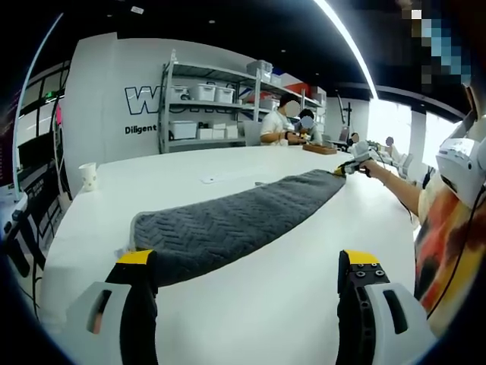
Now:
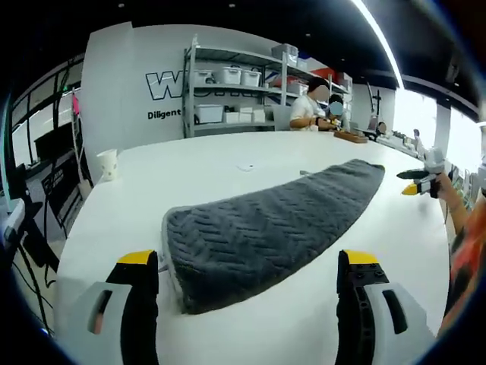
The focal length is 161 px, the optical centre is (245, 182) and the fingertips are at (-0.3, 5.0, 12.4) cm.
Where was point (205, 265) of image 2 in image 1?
[159, 251]
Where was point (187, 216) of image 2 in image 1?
[151, 218]
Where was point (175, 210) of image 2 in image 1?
[142, 214]
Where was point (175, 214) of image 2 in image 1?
[142, 217]
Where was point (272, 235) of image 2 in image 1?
[216, 232]
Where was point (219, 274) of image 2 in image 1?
[169, 258]
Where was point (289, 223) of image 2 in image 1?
[231, 223]
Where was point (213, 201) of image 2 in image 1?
[173, 207]
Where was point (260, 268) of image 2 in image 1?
[199, 254]
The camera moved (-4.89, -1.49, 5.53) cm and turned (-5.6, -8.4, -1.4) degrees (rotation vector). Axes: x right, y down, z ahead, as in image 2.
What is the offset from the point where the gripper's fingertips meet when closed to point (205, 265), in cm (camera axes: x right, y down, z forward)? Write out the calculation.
In image 1: (159, 251)
Lens distortion: too large to triangulate
Depth ≈ 14.8 cm
Right of the camera ≈ -4.2 cm
Down from the camera ≈ 8.7 cm
From the fingertips = (right, down, depth) - fingertips = (-4.2, 8.7, 14.8) - (-0.3, 5.0, 12.4) = (-3.9, 3.7, 2.4) cm
Between the fingers? no
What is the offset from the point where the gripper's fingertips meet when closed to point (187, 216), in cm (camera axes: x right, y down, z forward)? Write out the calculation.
In image 1: (151, 218)
Lens distortion: too large to triangulate
Depth ≈ 23.8 cm
Right of the camera ≈ -9.1 cm
Down from the camera ≈ 5.4 cm
From the fingertips = (right, down, depth) - fingertips = (-9.1, 5.4, 23.8) - (-0.3, 5.0, 12.4) = (-8.8, 0.4, 11.4) cm
Between the fingers? no
